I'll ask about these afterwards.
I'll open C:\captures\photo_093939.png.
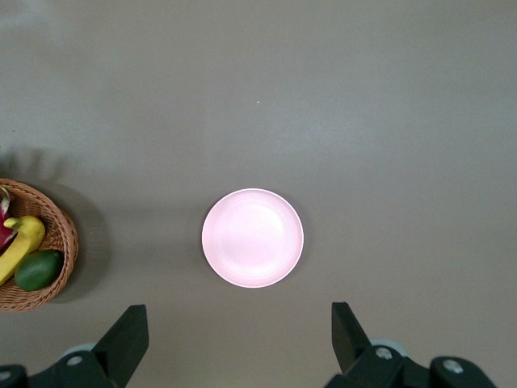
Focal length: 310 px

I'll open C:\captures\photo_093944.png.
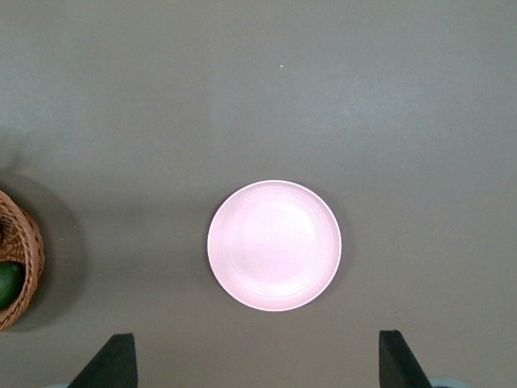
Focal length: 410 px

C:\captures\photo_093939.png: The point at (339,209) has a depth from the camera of 62.4 cm.
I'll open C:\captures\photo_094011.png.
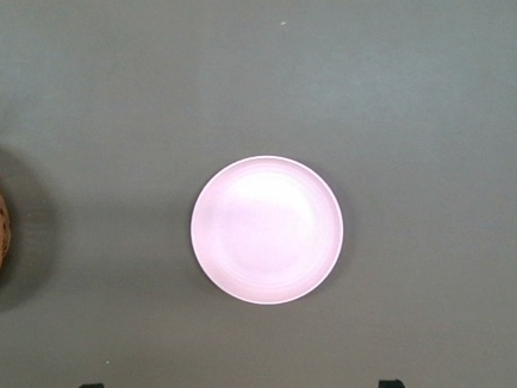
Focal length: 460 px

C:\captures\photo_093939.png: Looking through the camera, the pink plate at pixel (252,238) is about 62.4 cm away.
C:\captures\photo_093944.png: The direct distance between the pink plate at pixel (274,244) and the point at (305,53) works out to 28.6 cm.
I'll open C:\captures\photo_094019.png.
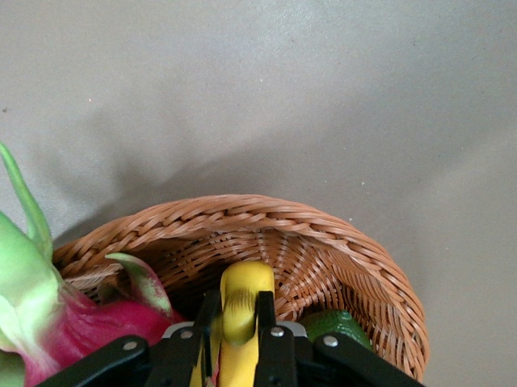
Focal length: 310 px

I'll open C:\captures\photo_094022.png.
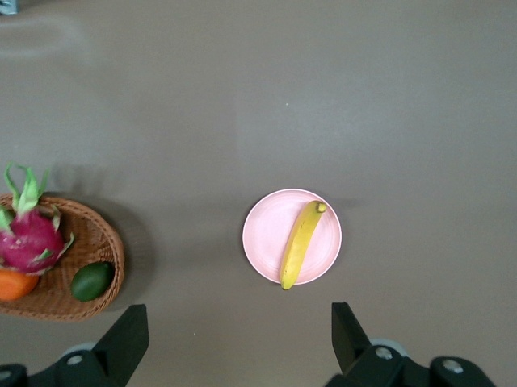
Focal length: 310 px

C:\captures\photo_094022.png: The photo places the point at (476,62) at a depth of 59.6 cm.
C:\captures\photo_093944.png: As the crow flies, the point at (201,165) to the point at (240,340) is 28.0 cm.
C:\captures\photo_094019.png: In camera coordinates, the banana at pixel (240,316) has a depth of 14.8 cm.
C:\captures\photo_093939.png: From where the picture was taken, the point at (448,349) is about 65.4 cm away.
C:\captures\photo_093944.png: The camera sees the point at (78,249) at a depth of 65.4 cm.
